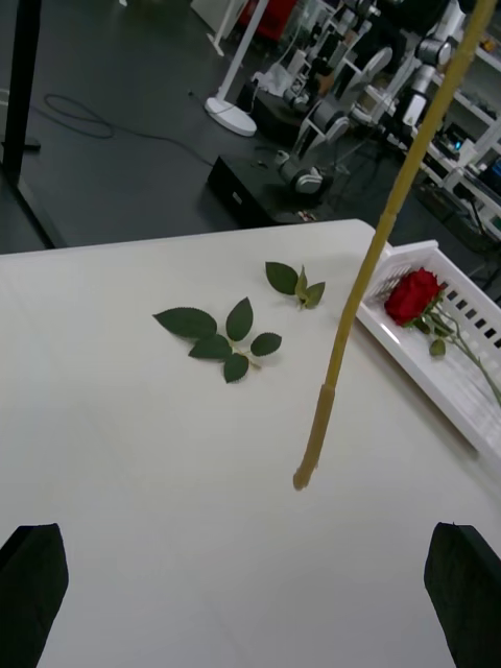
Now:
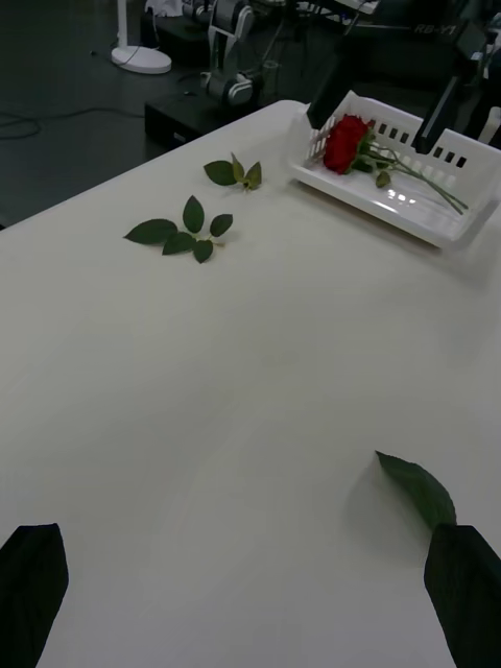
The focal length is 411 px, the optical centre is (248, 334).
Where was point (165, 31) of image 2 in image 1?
[261, 103]
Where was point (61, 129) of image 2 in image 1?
[131, 145]
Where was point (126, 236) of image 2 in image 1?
[157, 316]
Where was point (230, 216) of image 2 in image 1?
[279, 338]
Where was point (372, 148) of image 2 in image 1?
[434, 309]
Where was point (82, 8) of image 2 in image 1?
[198, 55]
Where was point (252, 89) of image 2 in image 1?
[320, 184]
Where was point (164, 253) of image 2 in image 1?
[191, 353]
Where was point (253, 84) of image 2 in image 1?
[322, 180]
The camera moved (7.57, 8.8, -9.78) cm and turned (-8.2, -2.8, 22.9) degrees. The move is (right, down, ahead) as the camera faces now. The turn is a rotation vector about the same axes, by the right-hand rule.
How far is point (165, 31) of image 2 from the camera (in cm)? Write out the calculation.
In image 1: (261, 103)
Lens distortion: small
With the camera's turn undone = (261, 103) rotated by (8.2, 2.8, -22.9) degrees = (171, 31)
Disparity in x = 171 - 165 = 6 px, too small to triangulate
Depth ~ 331.7 cm
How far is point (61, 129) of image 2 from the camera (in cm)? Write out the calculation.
In image 1: (131, 145)
Lens distortion: small
With the camera's turn undone = (131, 145) rotated by (8.2, 2.8, -22.9) degrees = (65, 136)
Disparity in y = 136 - 129 = 7 px, too small to triangulate
Depth ~ 232.3 cm
